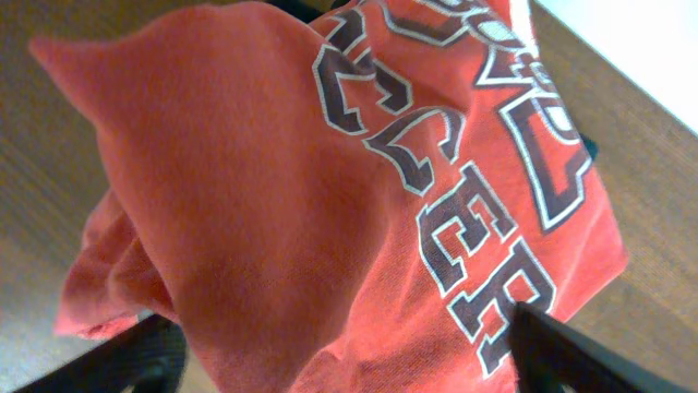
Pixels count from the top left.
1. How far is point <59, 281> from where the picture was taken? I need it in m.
0.283 meters
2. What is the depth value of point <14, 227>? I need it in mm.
280 millimeters
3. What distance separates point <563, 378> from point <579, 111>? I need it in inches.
12.5 inches
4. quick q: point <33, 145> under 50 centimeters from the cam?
yep
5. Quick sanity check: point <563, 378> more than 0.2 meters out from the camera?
nope
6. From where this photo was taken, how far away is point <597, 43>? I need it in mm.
313 millimeters
